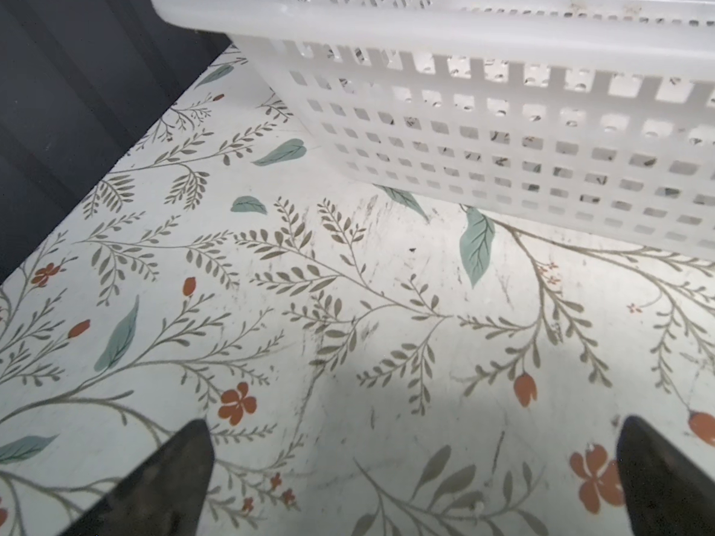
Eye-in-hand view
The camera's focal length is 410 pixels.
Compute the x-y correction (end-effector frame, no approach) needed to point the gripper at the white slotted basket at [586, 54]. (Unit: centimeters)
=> Right by 3.8 cm, up by 7.7 cm
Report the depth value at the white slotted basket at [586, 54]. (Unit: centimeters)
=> 8.6 cm
